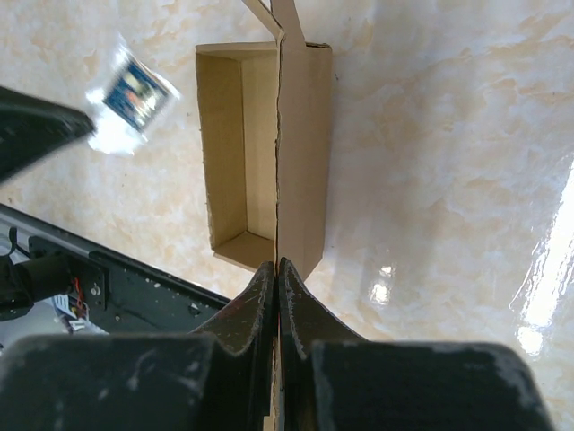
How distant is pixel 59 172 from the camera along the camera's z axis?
0.524 metres

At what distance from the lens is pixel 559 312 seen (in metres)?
0.252

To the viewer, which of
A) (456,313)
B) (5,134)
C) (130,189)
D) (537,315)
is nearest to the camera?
(5,134)

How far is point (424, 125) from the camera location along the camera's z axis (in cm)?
27.3

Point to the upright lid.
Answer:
(303, 153)

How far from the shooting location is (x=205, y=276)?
417 millimetres

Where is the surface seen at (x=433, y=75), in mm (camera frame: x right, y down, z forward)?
(111, -107, 263)

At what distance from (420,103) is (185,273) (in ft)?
1.053

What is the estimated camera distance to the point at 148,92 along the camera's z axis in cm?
21.0

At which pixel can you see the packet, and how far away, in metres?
(130, 99), 0.214 metres

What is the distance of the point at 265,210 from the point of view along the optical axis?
349mm

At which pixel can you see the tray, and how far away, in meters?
(224, 153), 0.327 meters

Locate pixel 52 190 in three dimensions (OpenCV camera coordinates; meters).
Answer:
(-0.366, -0.043, 0.543)

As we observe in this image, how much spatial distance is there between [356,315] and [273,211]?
0.414 feet

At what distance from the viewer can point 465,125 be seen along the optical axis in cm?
25.9

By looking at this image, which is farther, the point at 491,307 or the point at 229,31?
the point at 229,31

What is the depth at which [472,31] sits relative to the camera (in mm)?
246

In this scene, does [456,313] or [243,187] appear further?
[243,187]

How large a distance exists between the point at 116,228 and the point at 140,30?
25.2 centimetres

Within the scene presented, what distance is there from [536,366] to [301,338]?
0.285 metres
